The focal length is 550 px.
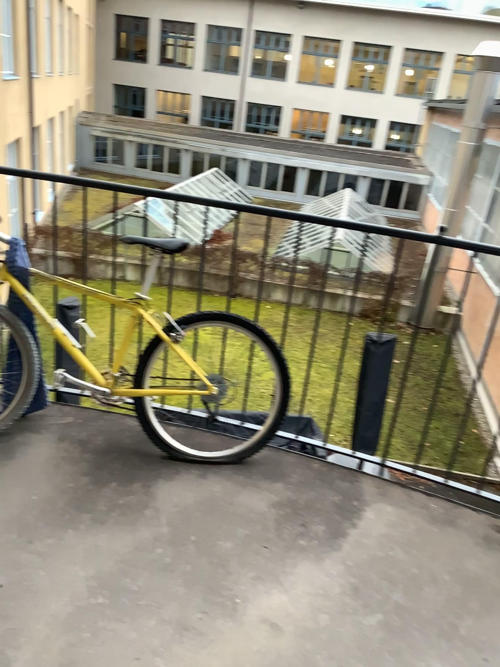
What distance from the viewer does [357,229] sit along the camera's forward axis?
6.82 ft

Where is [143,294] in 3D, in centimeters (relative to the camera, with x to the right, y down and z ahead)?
(-43, -13, 223)

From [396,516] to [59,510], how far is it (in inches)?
48.3

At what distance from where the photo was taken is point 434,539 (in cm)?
201

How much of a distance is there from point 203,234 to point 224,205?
5.5 inches

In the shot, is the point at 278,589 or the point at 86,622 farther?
the point at 278,589

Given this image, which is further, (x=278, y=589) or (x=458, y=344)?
(x=458, y=344)

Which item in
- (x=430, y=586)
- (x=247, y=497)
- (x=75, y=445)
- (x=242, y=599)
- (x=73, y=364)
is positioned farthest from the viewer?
(x=73, y=364)

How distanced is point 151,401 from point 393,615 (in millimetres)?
1164

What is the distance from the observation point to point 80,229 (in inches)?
90.8

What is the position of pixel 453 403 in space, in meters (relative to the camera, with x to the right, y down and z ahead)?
(0.80, 0.30, 2.16)

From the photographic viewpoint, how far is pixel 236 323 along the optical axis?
88.3 inches

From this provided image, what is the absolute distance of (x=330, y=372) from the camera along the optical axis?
7.56ft

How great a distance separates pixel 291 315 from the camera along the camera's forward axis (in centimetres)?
224

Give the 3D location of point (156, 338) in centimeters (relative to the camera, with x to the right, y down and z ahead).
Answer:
(-38, 5, 224)

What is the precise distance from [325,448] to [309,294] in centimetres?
67

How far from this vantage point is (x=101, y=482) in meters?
2.07

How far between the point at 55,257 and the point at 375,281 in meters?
1.31

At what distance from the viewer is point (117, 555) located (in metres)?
1.77

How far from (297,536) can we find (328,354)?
0.73 metres

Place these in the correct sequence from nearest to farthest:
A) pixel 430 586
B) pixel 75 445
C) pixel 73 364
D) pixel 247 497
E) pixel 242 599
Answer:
pixel 242 599
pixel 430 586
pixel 247 497
pixel 75 445
pixel 73 364

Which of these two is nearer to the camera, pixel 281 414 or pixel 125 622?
pixel 125 622

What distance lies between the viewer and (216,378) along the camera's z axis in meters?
2.27
